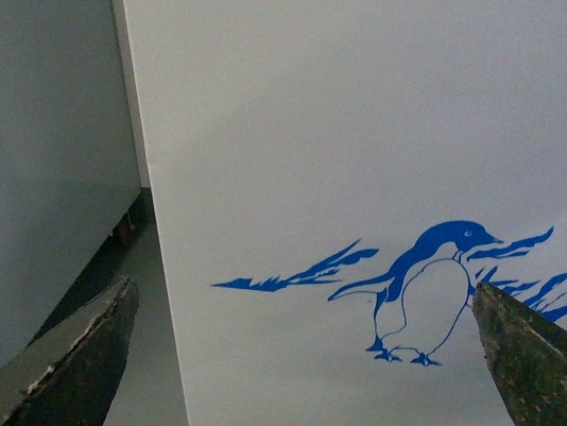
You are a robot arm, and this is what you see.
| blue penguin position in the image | 427,295 |
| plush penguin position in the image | No plush penguin in this image |
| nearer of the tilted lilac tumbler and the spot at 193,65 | Not in the image |
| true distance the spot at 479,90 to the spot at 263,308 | 8 in |
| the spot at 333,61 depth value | 8 in |
